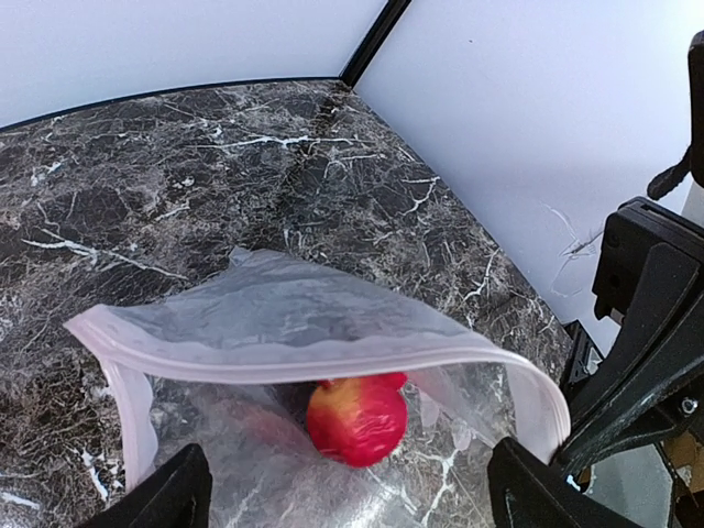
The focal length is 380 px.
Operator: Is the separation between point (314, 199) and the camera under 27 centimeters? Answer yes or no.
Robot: no
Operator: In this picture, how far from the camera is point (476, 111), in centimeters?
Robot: 66.1 centimeters
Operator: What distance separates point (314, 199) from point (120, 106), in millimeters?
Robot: 291 millimeters
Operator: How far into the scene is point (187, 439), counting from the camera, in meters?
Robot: 0.257 meters
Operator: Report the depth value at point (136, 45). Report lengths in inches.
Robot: 15.1 inches
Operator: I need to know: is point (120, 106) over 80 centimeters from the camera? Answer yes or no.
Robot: no
